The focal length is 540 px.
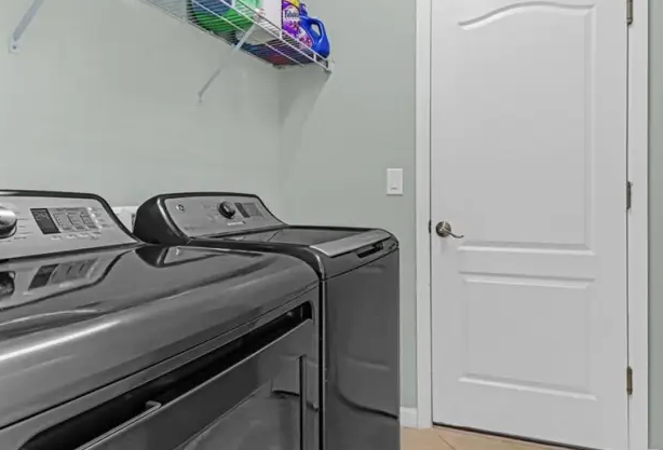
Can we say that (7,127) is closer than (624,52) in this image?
Yes

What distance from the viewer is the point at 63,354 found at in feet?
1.78

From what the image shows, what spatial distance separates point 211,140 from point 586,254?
1.54 metres

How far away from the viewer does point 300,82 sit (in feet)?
8.43

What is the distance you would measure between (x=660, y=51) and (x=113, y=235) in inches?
77.0

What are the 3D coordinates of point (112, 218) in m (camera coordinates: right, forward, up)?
(-0.50, 1.29, 0.02)

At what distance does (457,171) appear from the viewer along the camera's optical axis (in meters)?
2.32

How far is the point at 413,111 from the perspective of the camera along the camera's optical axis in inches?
93.8

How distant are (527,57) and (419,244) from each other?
91cm

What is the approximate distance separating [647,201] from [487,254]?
652 millimetres

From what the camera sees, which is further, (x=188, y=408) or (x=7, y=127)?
(x=7, y=127)

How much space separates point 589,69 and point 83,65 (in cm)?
180

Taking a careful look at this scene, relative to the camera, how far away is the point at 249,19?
180cm

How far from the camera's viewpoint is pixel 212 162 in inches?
81.4

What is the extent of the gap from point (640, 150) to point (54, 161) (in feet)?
6.51

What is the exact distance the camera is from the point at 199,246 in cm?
130

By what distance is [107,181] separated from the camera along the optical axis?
62.9 inches

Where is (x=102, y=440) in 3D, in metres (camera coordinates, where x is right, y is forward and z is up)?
(-0.24, 0.59, -0.23)

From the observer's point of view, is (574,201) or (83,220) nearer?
(83,220)

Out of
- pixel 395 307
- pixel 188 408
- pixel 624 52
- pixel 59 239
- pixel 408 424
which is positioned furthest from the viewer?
pixel 408 424

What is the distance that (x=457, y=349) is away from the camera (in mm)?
2345

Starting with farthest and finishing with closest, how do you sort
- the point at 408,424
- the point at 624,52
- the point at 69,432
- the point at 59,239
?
the point at 408,424, the point at 624,52, the point at 59,239, the point at 69,432

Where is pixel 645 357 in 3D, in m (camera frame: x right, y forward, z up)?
(1.22, 2.01, -0.52)
